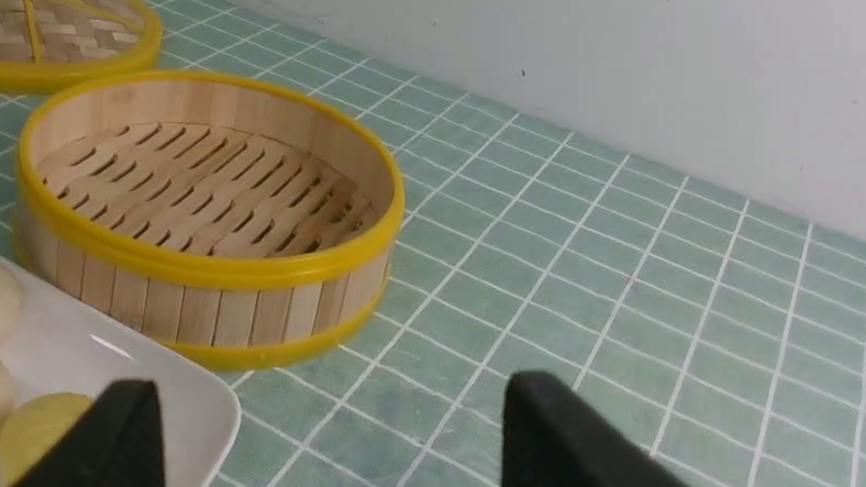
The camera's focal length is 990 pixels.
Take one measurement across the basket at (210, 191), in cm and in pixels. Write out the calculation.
True size ≈ 20.4 cm
Edge pixels: (18, 170), (388, 262)
Apparent size = sqrt((388 - 18)^2 + (262 - 170)^2) = 381 px
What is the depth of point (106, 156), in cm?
63.3
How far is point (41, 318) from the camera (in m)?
0.511
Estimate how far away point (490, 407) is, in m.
0.530
